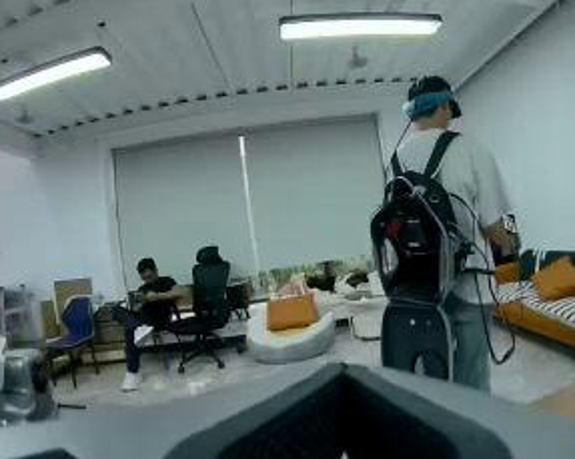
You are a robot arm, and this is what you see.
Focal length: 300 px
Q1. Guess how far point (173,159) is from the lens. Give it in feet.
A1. Somewhere near 11.5 feet.

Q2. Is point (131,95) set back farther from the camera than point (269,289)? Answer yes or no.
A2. no

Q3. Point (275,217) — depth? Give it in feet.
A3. It's 11.5 feet away.

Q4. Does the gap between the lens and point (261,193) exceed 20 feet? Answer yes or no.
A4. no

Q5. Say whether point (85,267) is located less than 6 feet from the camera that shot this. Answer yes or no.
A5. no

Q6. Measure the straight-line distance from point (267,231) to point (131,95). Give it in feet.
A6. About 6.7 feet apart.

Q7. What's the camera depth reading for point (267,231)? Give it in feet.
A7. About 11.5 feet from the camera.

